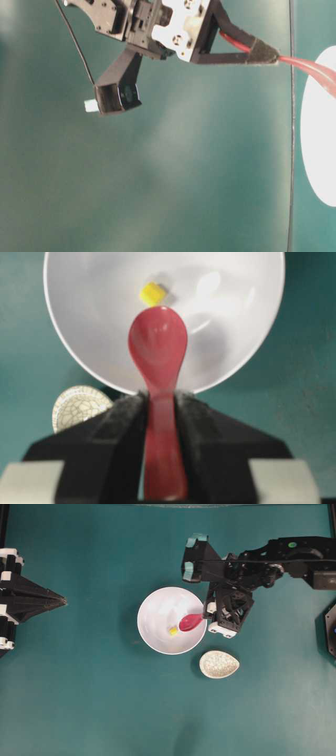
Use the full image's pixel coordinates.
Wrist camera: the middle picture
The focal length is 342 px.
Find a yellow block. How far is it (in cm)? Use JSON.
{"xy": [152, 293], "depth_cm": 23.3}
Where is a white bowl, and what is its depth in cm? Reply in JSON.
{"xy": [94, 351], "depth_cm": 22.9}
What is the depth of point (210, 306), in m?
0.237
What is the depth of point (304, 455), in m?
0.266
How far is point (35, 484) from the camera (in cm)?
6.4
